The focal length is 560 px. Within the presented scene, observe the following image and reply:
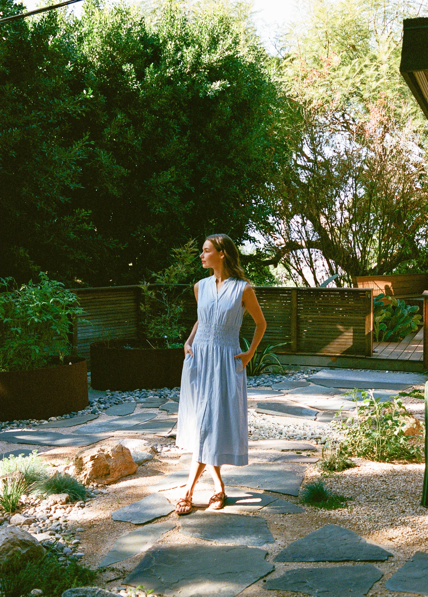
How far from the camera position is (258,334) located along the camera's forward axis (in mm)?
3477

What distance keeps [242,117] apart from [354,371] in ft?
17.9

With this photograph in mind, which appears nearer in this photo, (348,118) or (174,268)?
(174,268)

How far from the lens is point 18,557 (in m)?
2.53

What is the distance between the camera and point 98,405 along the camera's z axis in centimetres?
627

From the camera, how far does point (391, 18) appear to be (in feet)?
47.3

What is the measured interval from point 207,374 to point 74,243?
232 inches

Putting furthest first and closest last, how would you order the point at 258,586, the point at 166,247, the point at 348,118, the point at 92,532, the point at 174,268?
1. the point at 348,118
2. the point at 166,247
3. the point at 174,268
4. the point at 92,532
5. the point at 258,586

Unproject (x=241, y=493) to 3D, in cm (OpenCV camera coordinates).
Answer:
(18, 127, 361)

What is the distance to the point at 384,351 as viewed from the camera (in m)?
8.79

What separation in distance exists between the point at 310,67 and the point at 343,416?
1031 cm

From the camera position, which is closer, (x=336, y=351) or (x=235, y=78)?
(x=336, y=351)

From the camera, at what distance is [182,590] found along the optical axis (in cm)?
243

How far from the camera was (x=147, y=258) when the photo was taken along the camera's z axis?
9.98m

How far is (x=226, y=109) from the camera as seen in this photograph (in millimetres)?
9945

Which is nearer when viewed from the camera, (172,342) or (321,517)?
(321,517)

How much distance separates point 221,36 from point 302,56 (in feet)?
15.0

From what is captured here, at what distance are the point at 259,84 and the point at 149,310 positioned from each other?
17.5ft

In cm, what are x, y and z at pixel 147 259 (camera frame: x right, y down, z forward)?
(-119, -70, 998)

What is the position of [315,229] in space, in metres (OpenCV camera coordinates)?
(2.10, -1.42, 11.48)

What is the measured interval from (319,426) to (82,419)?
2371mm

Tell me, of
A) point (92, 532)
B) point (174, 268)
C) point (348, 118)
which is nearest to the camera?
point (92, 532)

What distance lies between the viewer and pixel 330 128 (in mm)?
12070
